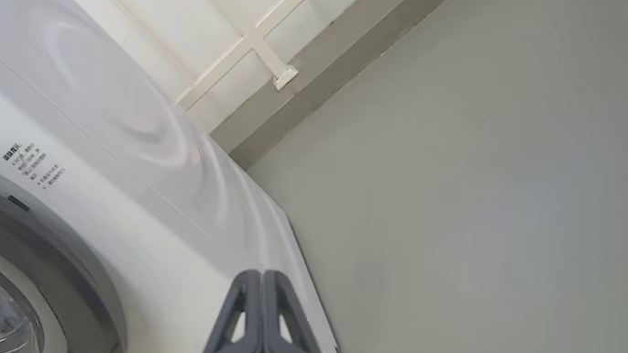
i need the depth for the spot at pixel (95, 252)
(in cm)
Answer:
41.9 centimetres
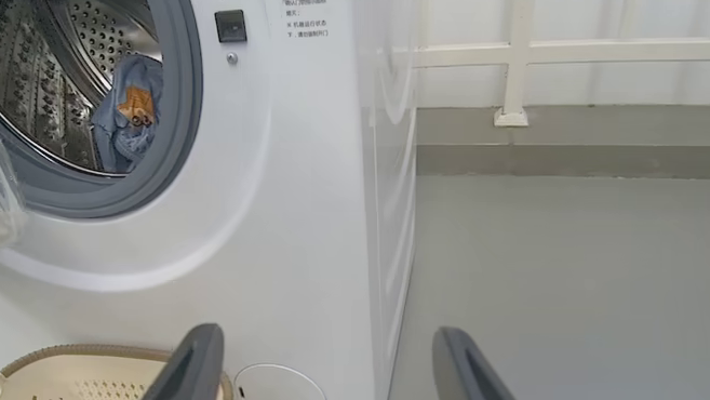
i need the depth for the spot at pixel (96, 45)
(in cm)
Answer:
71.9 centimetres
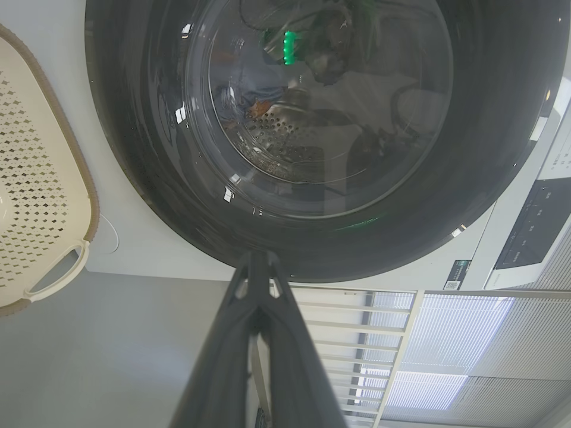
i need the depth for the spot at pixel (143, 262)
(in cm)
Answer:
51.4 centimetres
